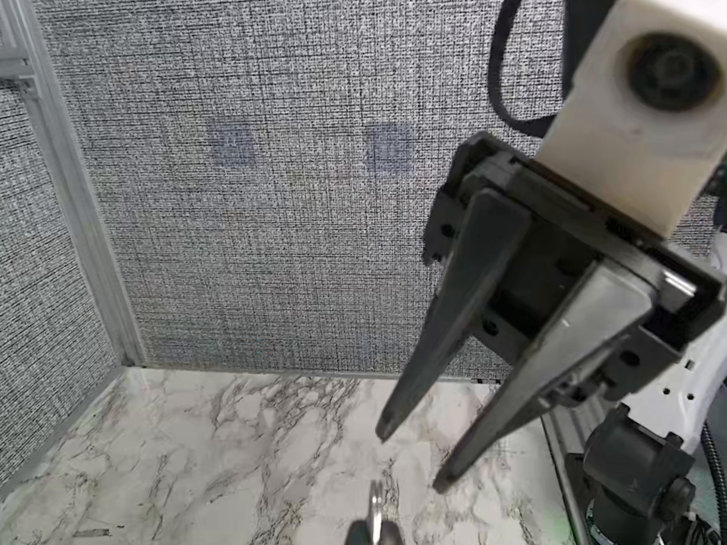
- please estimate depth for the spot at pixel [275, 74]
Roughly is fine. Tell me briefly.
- The spot at pixel [275, 74] sits about 25 in away.
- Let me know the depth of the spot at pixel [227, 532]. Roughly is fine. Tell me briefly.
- It's about 20 in away.
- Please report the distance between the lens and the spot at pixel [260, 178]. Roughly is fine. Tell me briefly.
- About 27 in from the camera.
